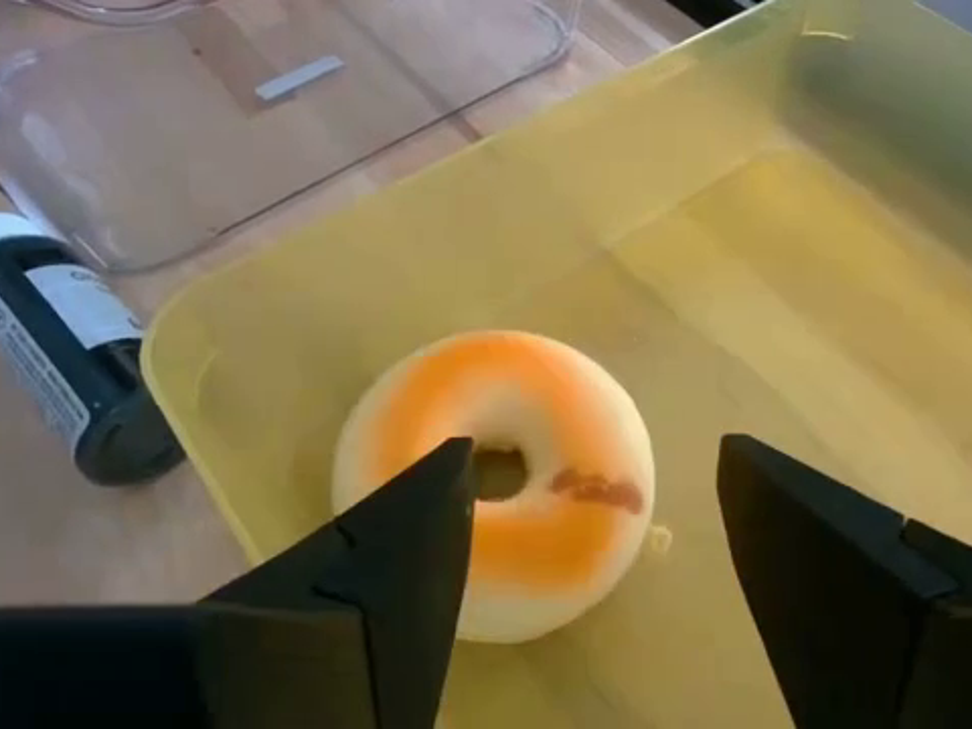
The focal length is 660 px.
Euclidean distance to the small dark bottle from fingertips: 15.9 cm
remaining TCP advance to the orange donut: 5.9 cm
lateral correction for the orange donut: left
Image-frame vertical shift to point the fingers at the orange donut: down
